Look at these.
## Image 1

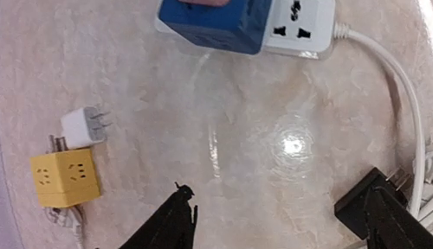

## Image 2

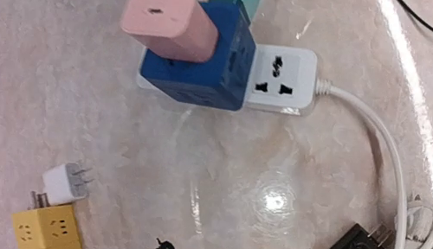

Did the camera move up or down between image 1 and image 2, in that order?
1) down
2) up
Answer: 2) up
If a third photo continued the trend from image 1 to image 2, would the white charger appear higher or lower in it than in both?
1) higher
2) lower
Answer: 2) lower
